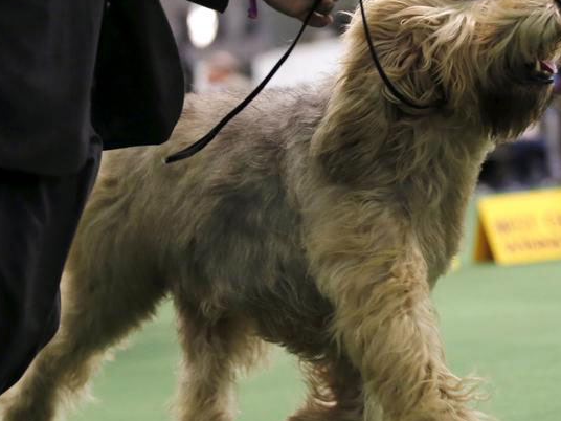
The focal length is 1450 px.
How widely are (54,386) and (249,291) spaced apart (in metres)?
0.85

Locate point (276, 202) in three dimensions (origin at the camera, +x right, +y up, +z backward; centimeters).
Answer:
(-1, 2, -356)

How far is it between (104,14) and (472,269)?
7.43 m

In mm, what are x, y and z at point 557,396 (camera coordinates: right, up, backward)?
(979, -657, -5117)

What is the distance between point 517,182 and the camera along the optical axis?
18.8 meters

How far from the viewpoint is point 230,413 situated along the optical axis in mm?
3968

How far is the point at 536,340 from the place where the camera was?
6580mm

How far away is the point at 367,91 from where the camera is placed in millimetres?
3393

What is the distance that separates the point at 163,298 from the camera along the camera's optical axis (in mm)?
4030

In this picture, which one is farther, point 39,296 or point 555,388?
point 555,388

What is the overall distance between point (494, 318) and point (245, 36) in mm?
15195

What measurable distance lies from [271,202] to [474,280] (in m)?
5.99

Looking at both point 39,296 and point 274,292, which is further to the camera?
point 274,292

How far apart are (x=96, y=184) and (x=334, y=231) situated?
910 millimetres

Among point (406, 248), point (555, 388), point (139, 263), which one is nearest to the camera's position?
point (406, 248)

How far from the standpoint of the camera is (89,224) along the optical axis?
4.00 meters

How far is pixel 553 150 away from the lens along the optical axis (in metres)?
18.6

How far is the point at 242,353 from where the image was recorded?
157 inches

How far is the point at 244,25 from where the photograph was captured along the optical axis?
22358 mm

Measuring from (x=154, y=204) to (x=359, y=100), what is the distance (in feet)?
2.32

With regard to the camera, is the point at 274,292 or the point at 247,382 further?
the point at 247,382

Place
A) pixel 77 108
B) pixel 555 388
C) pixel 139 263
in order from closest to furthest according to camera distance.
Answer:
pixel 77 108
pixel 139 263
pixel 555 388

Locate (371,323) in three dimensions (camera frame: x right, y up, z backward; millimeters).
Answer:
(201, -250, -3225)
